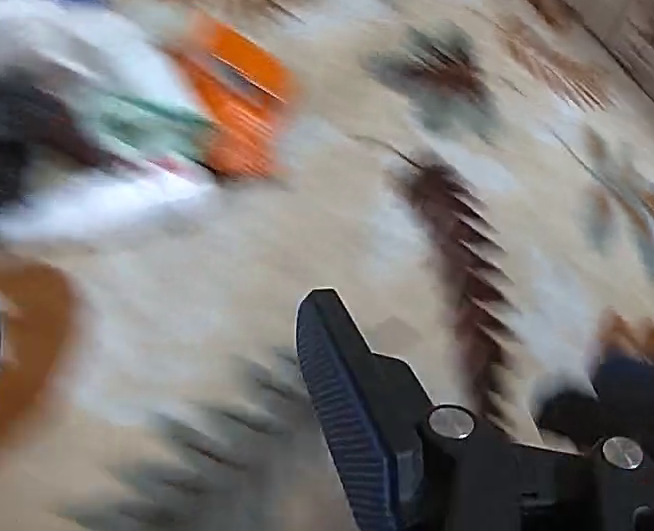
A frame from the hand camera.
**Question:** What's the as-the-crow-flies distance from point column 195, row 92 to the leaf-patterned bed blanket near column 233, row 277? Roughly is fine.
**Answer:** About 4 inches.

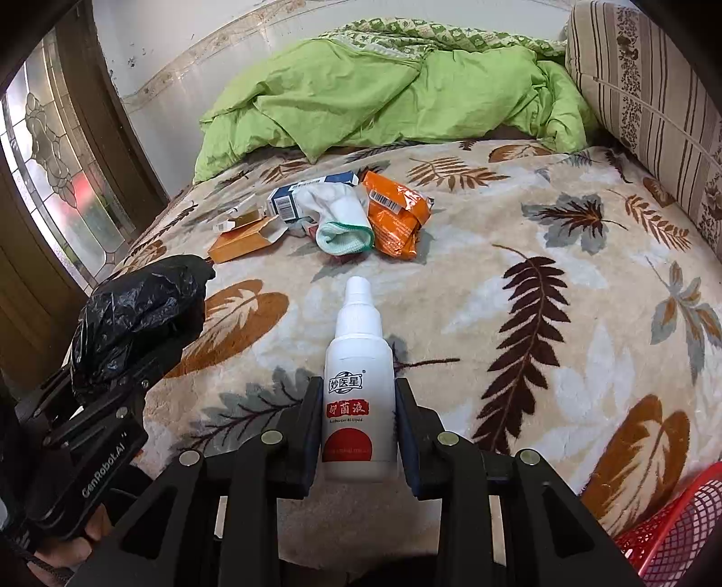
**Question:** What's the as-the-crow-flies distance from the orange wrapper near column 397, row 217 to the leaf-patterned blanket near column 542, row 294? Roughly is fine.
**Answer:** About 6 inches.

